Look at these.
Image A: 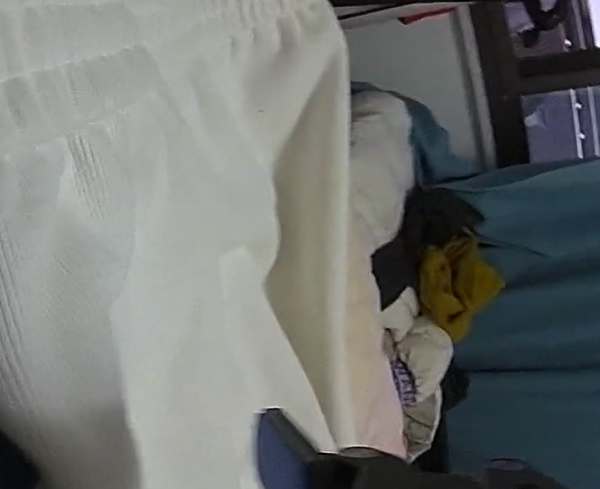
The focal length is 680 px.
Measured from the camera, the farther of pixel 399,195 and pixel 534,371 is pixel 534,371.
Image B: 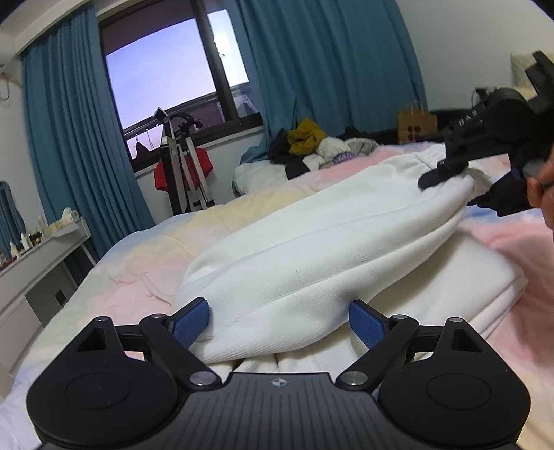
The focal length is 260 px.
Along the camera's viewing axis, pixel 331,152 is 4 ft out.
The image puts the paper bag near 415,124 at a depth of 5 ft.
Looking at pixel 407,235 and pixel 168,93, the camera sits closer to pixel 407,235.
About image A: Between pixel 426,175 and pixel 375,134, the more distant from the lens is pixel 426,175.
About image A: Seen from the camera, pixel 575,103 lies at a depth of 6 ft.
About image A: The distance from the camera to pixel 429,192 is 5 ft.
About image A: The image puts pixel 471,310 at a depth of 5 ft.
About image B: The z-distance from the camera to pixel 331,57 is 5 ft.
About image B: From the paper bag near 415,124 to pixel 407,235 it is 6 ft.
